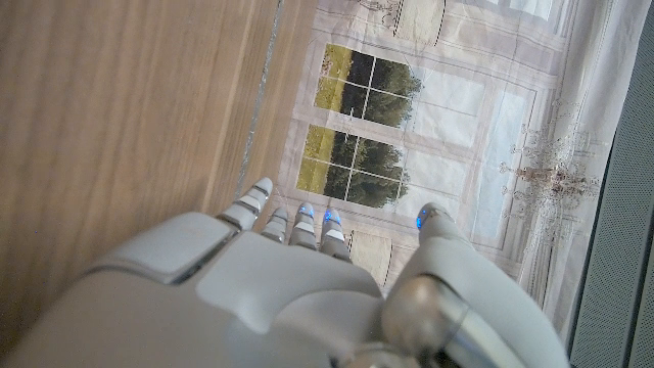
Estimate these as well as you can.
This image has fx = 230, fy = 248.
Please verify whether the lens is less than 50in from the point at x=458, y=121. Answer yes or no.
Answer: Yes.
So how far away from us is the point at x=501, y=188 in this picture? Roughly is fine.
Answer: 23in.
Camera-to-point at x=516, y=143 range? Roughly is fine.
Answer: 23in.
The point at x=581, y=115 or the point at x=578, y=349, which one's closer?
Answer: The point at x=581, y=115.
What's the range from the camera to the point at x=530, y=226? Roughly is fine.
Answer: 23in.
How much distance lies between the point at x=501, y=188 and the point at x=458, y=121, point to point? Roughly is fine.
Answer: 8in.
